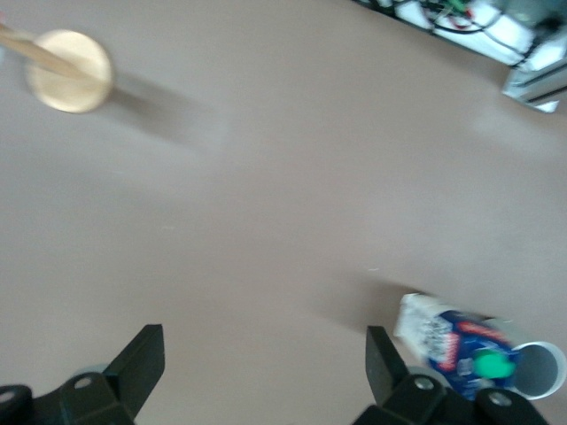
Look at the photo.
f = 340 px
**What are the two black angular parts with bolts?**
Gripper fingers

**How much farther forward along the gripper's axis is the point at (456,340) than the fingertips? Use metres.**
The remaining forward travel before the fingers are even with the point at (456,340) is 0.226 m.

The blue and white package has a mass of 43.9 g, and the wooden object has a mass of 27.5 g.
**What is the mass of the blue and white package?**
The blue and white package has a mass of 43.9 g.

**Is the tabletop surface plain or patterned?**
Mostly plain

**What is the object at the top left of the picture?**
A wooden stick with a round disc end

